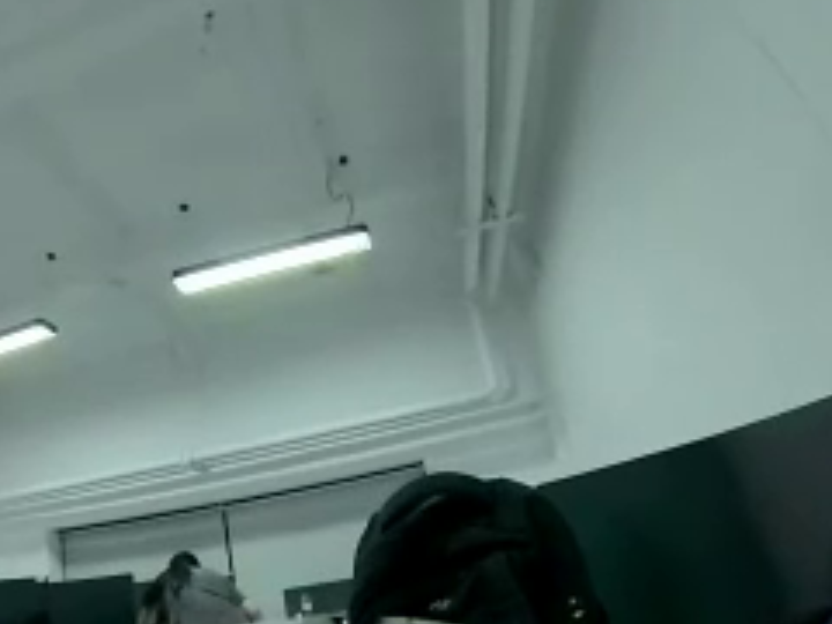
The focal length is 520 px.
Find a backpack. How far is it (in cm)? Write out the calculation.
Position in the image: (462, 552)
Endpoints: (355, 564), (584, 567)
Apparent size = sqrt((584 - 355)^2 + (567 - 564)^2) = 229 px
Actual size: about 29.4 cm
Depth = focal length * actual size / apparent size = 520 * 29.4 / 229 = 66.8 cm
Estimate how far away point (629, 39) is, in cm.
145.7
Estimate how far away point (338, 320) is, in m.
3.97
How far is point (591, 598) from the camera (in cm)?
62.0
